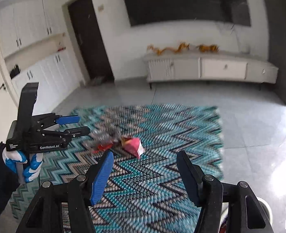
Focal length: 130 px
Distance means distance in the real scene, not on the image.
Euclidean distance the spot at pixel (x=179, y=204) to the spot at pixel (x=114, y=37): 1.8 metres
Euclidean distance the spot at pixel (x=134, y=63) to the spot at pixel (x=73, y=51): 1.6 metres
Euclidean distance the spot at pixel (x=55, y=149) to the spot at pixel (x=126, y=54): 1.7 metres
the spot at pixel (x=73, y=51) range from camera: 2.1 metres
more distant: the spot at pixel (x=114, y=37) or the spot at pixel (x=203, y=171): The spot at pixel (x=114, y=37)
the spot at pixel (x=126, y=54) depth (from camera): 1.6 metres
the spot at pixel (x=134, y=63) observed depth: 1.6 metres
